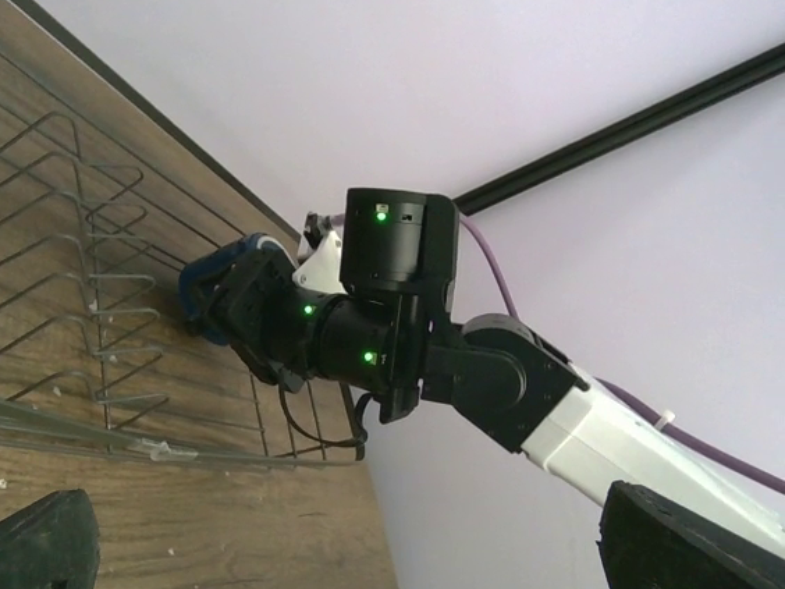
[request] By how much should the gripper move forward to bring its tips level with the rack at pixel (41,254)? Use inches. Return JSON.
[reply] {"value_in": 12.3}
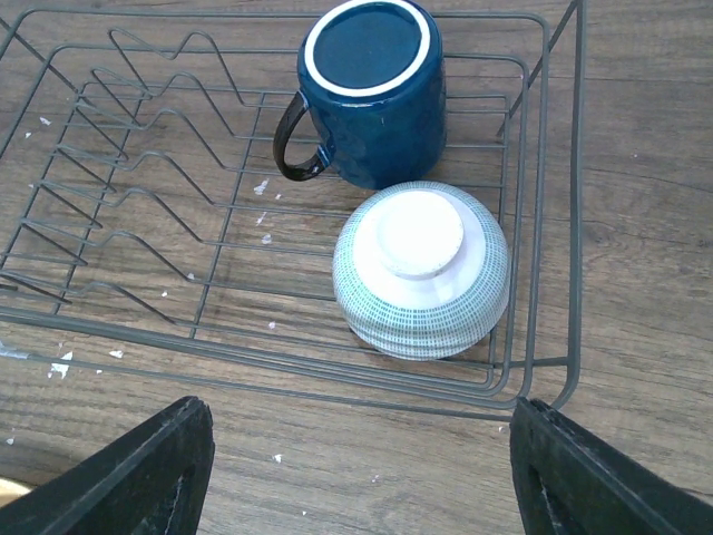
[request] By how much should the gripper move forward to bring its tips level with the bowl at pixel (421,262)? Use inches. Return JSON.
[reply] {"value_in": 5.0}
